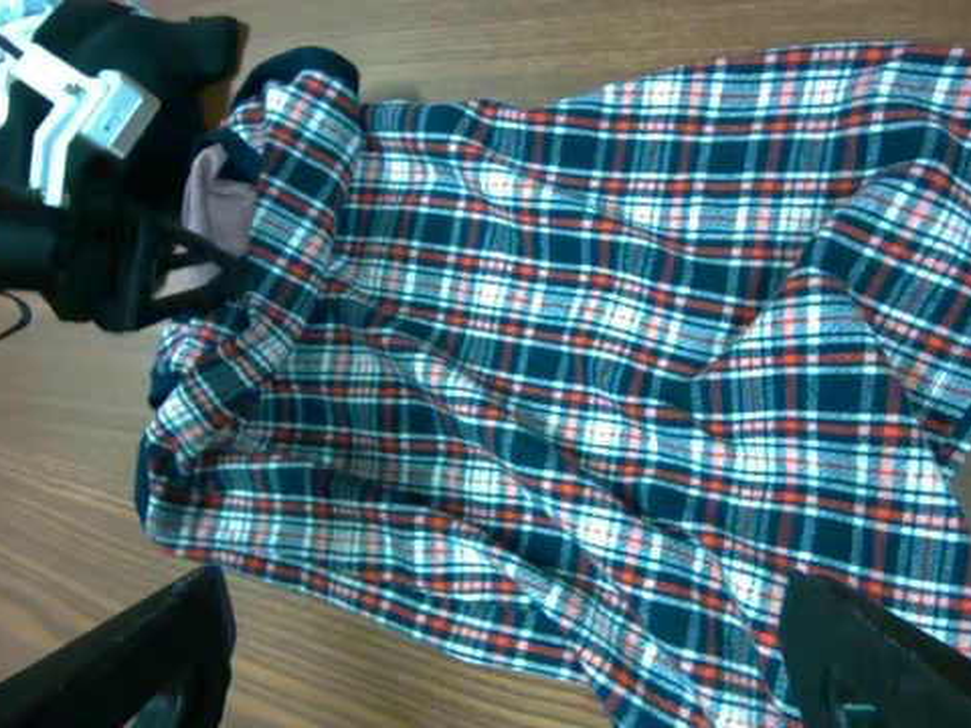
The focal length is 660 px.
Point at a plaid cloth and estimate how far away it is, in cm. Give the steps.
Location: (597, 383)
Endpoints: (550, 675), (673, 68)
Size in the image = √((673 - 550)² + (675 - 68)²) = 619 px
Actual size ≈ 35.9 cm
Depth = focal length × actual size / size in the image = 660 × 35.9 / 619 = 38.3 cm
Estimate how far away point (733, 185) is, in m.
0.376
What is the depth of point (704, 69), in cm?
38.0
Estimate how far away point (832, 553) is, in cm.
32.6
